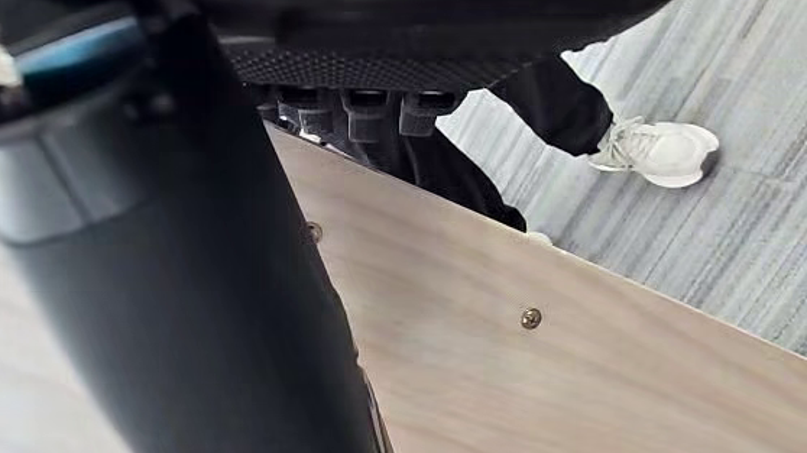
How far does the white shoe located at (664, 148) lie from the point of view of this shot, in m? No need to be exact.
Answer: 0.87 m or so.
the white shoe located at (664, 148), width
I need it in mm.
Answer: About 122 mm.
